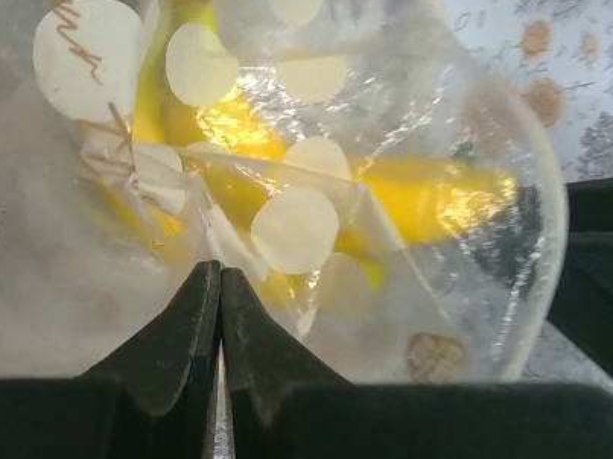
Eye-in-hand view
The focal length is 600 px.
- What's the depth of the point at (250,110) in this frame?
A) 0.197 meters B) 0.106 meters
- A
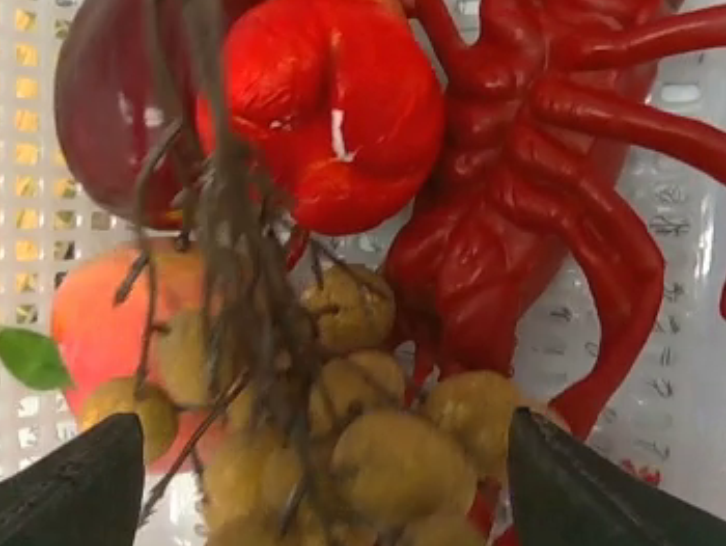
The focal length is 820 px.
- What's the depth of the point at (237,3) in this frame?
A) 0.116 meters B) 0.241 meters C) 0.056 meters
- B
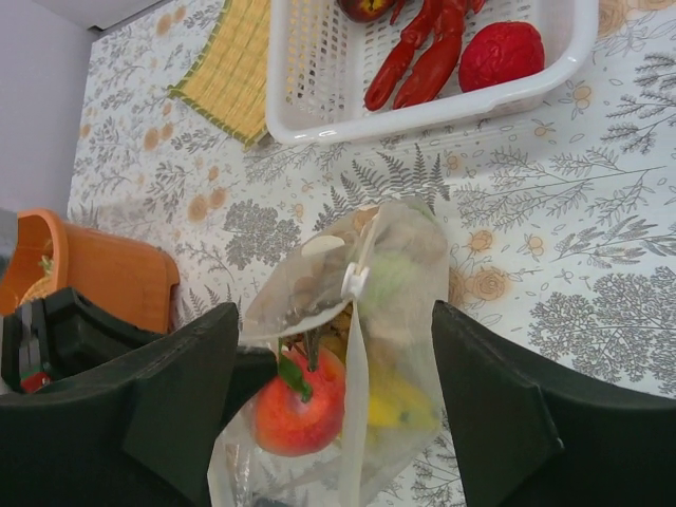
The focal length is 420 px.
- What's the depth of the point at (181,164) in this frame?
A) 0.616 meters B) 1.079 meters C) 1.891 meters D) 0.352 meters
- A
